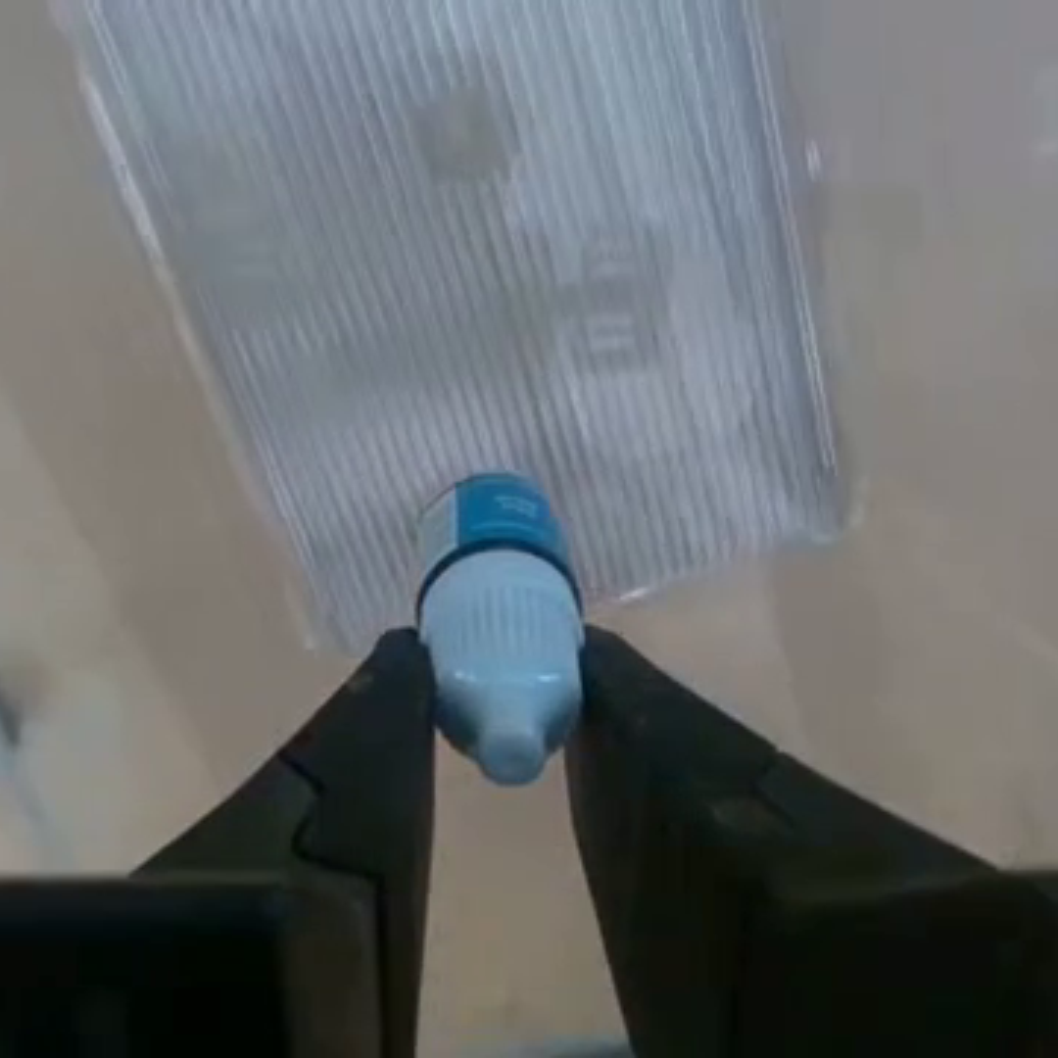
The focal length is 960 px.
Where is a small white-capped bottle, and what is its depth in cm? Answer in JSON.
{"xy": [498, 606], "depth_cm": 9.8}
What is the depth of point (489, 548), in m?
0.108
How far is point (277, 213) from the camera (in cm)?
18.5
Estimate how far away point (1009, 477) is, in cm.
19.9
